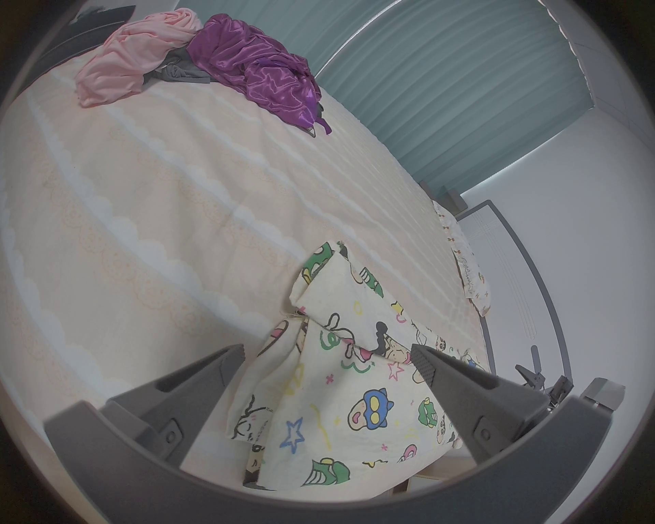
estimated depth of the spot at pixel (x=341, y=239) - 8 in.
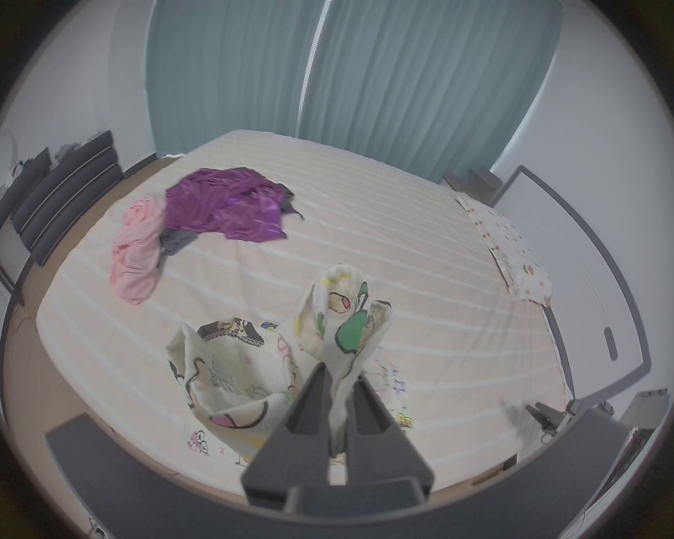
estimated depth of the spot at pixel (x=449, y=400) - 11 in.
